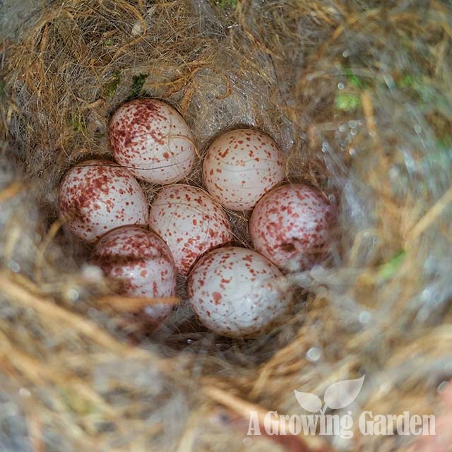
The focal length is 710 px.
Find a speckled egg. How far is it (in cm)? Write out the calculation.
Position in the image: (238, 292)
Edges: (189, 276), (289, 309)
Size in the image = sqrt((289 - 189)**2 + (309 - 276)**2) = 105 px
True size ~ 1.5 cm
Distance from the camera = focal length * true size / size in the image = 710 * 1.5 / 105 = 10.1 cm
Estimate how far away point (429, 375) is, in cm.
8.0
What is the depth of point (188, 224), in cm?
11.0
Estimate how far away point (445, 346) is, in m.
0.079
